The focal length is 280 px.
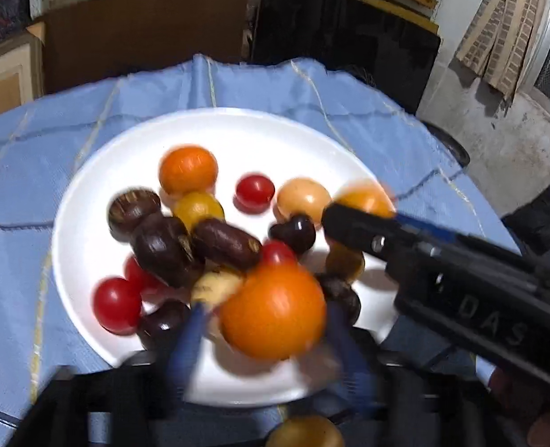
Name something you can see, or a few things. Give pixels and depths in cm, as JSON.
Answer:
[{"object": "orange", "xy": [272, 310], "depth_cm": 9.1}, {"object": "white plate", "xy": [101, 194], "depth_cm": 18.1}]

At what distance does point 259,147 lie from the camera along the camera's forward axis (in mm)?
259

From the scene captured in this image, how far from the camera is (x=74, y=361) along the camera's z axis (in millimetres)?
120

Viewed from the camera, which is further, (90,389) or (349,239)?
(349,239)

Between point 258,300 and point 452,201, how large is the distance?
301 millimetres

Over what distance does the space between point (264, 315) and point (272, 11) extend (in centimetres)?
111.2

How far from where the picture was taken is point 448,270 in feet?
0.181

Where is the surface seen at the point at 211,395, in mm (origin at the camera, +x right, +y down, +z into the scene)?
(-29, 78, 106)

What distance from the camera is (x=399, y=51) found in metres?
1.055

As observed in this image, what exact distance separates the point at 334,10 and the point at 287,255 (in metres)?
1.149

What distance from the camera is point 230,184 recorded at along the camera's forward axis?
0.230 metres

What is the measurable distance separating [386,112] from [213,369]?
1.442 feet

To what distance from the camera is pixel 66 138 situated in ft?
0.814

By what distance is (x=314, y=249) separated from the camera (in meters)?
0.204

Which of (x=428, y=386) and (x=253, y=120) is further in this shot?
(x=253, y=120)

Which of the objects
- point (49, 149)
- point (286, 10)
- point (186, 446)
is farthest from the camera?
point (286, 10)

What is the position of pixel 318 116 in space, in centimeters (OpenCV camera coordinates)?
(5.9, -14.4, 34.5)

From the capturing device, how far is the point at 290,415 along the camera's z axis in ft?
0.429
